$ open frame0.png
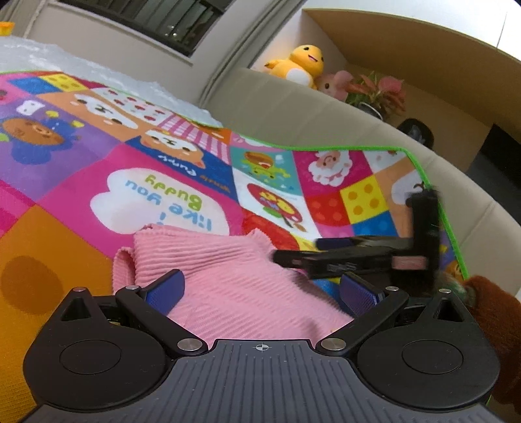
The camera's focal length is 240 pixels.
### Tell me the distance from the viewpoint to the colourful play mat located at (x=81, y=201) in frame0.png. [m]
0.150 metres

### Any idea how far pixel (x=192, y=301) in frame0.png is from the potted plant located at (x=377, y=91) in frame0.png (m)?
0.927 metres

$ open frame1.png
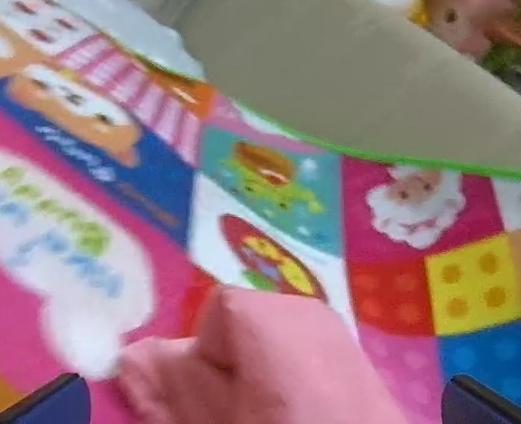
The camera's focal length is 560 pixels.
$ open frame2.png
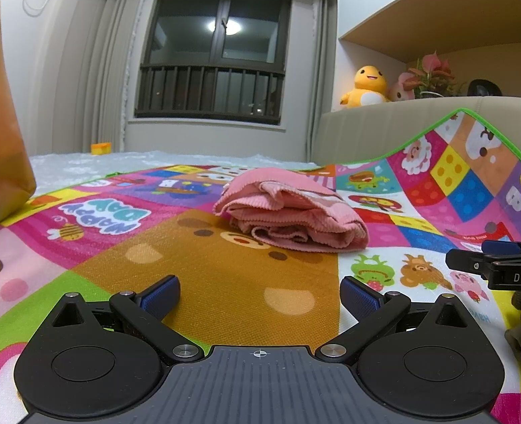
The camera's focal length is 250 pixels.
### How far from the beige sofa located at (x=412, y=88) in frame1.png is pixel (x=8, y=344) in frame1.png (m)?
0.676 metres

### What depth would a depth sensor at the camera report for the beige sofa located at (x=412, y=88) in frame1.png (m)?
0.754 metres

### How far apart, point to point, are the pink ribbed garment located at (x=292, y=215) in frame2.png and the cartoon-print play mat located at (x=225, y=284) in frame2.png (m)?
0.110 metres

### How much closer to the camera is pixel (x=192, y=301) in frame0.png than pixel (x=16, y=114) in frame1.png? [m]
0.222 metres

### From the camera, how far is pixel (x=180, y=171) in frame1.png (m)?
0.523 metres

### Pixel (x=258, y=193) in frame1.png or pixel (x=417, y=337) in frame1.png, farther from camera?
Pixel (x=258, y=193) in frame1.png

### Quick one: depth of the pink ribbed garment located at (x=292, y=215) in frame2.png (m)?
0.249 metres

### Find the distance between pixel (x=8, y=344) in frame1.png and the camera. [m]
0.199 metres

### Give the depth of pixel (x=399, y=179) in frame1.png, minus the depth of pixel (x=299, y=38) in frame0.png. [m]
-0.473 metres

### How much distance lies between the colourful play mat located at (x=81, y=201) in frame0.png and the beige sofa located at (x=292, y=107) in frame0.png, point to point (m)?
0.782 metres

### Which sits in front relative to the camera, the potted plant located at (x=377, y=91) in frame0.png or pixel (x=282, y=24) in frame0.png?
The potted plant located at (x=377, y=91) in frame0.png

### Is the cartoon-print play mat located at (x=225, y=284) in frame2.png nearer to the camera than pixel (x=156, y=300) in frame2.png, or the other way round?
Pixel (x=156, y=300) in frame2.png

